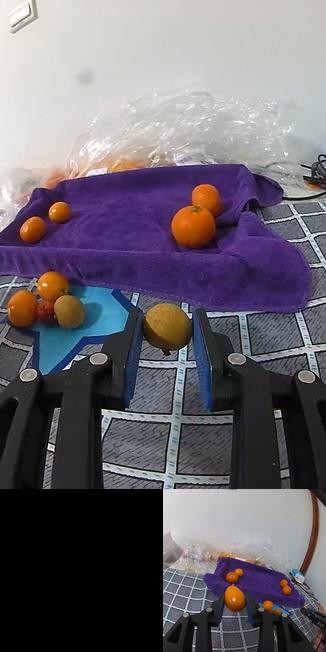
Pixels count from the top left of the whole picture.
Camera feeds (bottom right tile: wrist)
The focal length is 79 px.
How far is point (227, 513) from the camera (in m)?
0.368
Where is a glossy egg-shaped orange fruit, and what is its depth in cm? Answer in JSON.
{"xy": [234, 599], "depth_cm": 9.9}
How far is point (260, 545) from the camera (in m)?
0.453
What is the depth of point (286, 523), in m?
0.388
